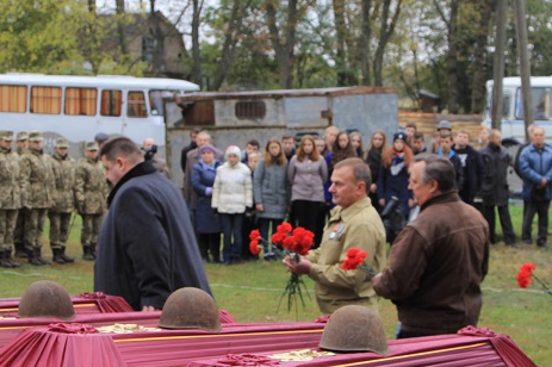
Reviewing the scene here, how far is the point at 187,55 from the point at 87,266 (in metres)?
34.2

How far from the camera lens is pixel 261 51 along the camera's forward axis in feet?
155

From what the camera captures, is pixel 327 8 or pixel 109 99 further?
pixel 327 8

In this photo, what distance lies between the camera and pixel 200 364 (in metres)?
4.05

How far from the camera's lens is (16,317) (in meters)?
5.72

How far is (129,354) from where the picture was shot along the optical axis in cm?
469

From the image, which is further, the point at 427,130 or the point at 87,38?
the point at 87,38

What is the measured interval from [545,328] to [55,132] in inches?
998

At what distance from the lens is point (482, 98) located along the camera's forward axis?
46173 millimetres

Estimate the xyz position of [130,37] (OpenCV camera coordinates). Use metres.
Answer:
(-6.00, -6.02, 49.25)

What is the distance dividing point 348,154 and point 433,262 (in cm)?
1171

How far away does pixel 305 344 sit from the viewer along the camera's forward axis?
17.4ft

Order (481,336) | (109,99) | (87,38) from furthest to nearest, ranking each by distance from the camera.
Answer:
1. (87,38)
2. (109,99)
3. (481,336)

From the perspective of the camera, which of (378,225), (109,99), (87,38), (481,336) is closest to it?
(481,336)

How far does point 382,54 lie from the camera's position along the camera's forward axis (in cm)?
4413

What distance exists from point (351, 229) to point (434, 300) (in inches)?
34.3

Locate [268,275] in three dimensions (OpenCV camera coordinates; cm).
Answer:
(-10, 127, 1631)

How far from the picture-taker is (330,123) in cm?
2706

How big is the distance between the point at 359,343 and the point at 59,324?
119cm

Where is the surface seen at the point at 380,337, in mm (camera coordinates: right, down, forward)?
(421, 619, 4730)

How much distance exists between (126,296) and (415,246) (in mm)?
1632

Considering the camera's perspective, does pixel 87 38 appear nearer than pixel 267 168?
No

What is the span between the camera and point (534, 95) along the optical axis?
3269 centimetres
